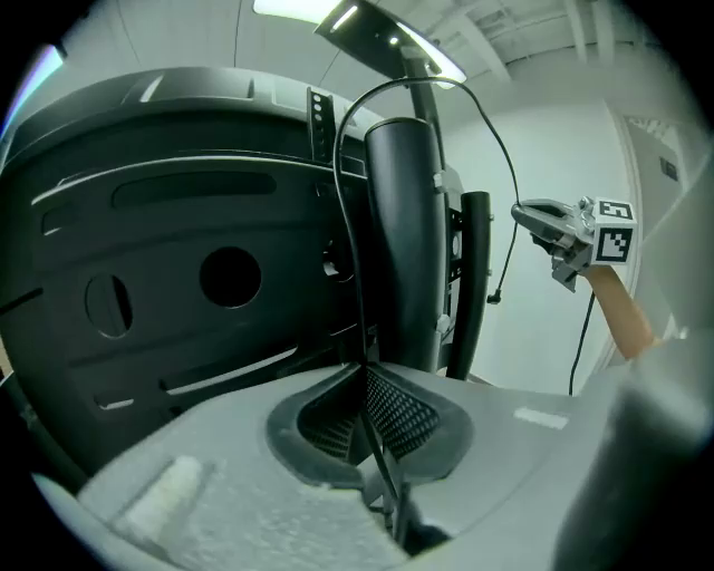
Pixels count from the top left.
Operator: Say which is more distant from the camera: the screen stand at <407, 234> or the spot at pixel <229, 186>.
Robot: the screen stand at <407, 234>
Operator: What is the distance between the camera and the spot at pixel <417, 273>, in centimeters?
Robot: ~10 cm
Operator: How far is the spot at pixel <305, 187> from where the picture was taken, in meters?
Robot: ~0.10 m
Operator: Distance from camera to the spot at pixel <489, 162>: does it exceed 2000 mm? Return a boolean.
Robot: false
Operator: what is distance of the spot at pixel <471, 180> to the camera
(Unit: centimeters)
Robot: ~108 cm
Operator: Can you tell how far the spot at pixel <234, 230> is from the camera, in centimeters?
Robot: ~7 cm
